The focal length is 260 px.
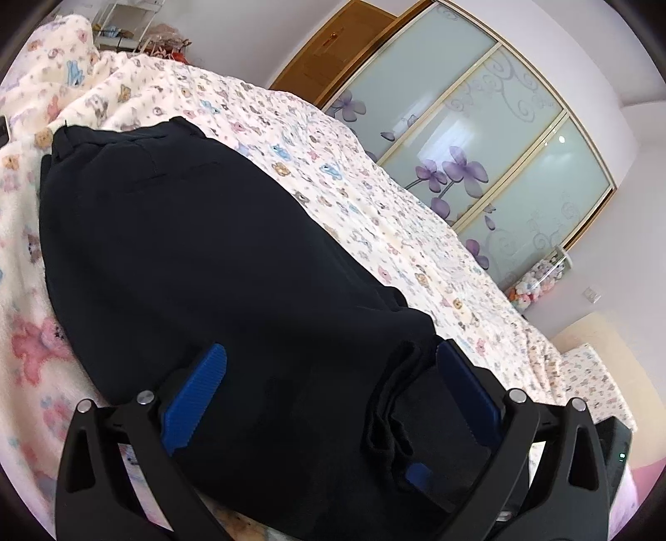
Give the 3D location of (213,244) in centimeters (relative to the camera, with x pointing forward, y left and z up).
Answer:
(14.0, 7.1, 1.6)

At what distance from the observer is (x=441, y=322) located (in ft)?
1.225

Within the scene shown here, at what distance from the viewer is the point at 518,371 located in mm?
553

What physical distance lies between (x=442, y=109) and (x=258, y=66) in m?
2.003

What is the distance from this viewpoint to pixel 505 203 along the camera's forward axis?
170.4cm

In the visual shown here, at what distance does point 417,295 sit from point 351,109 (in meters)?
2.072

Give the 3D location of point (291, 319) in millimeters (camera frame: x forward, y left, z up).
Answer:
(140, 23, -26)

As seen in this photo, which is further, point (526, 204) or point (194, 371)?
point (526, 204)

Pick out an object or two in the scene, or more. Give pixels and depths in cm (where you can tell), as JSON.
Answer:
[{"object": "dark pants", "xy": [200, 250], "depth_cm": 13.1}, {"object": "bed", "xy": [375, 200]}, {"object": "cloth", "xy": [396, 400], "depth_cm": 16.4}]

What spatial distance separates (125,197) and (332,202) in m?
0.317

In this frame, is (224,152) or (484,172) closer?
(224,152)

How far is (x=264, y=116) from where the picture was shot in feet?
1.487

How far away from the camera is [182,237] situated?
0.420 feet

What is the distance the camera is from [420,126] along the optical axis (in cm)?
173.5

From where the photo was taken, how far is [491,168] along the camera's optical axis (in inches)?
65.07

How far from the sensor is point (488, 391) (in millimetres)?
67

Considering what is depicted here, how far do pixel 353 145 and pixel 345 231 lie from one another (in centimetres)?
69.1

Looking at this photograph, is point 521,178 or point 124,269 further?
point 521,178
